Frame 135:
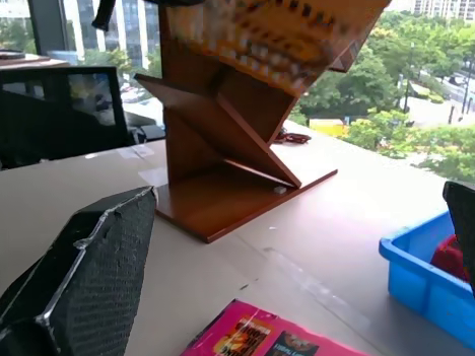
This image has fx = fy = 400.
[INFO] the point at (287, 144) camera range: 33 inches
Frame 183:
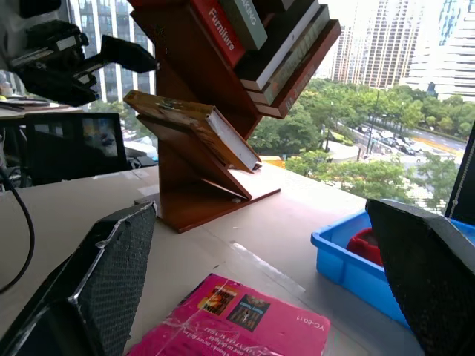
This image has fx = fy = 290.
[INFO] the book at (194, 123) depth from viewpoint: 17 inches
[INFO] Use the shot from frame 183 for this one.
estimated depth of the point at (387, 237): 3 inches
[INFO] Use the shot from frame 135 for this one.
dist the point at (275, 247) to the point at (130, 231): 16 inches
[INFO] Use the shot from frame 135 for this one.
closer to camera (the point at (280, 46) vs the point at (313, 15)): the point at (313, 15)
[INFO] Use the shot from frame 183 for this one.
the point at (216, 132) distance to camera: 17 inches
